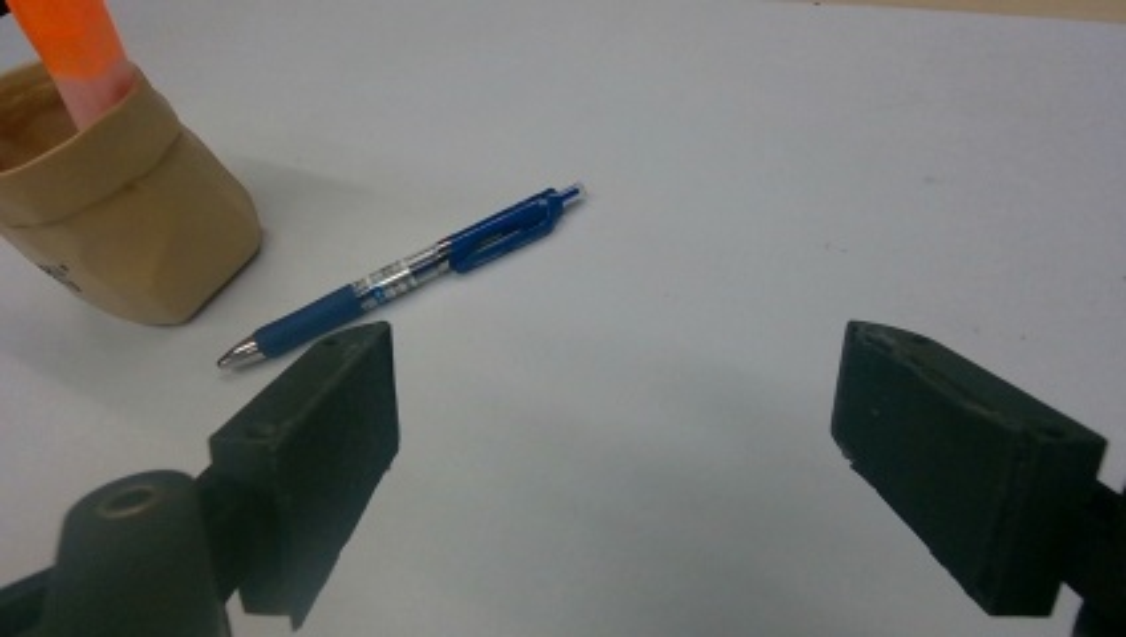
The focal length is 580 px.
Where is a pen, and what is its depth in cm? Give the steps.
Location: (521, 224)
Endpoints: (220, 368), (584, 194)
Apparent span = √((584 - 220)² + (368 - 194)²) = 403 px
Actual span ≈ 14.9 cm
Depth = focal length · actual span / apparent span = 580 · 14.9 / 403 = 21.4 cm
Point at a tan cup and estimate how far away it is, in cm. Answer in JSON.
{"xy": [126, 211], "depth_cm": 18.9}
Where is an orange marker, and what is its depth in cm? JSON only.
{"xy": [83, 86], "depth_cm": 17.1}
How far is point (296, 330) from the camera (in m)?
0.204
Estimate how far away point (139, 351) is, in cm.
22.2
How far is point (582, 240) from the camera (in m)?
0.221
